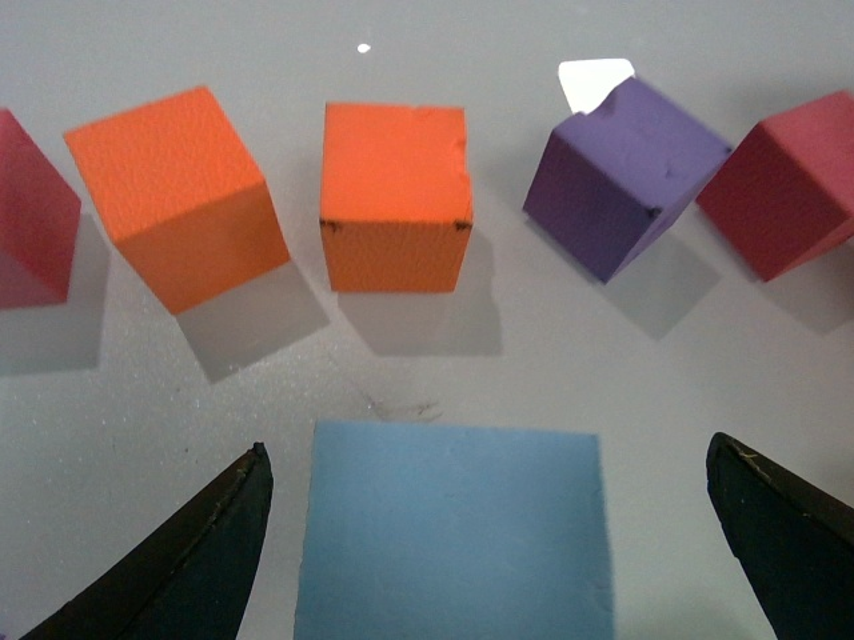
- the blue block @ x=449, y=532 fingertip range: 0.02 metres.
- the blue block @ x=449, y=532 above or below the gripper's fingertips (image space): Below.
